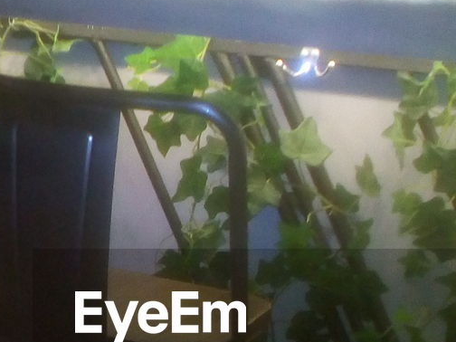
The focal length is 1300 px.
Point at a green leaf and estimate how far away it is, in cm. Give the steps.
Position in the image: (168, 52)
Edge pixels: (128, 64), (207, 42)
Size in the image = √((207 − 128)² + (64 − 42)²) = 82 px
Physical size ≈ 10.7 cm
Distance = focal length × physical size / size in the image = 1300 × 10.7 / 82 = 169.6 cm
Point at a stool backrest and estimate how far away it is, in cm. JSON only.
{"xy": [67, 197], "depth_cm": 131.6}
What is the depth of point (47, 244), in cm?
132.8
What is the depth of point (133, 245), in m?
2.00
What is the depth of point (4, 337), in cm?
140.9
